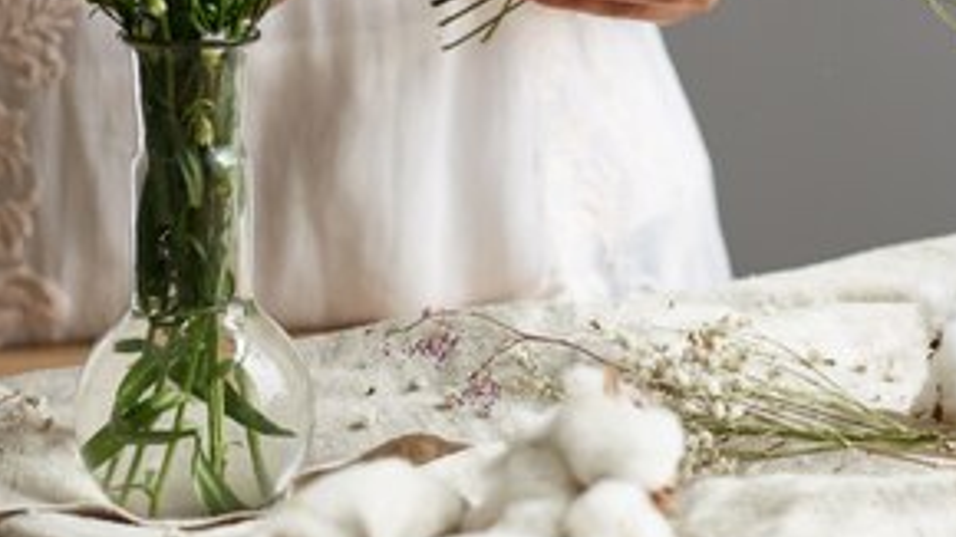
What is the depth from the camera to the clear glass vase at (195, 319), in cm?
101.9
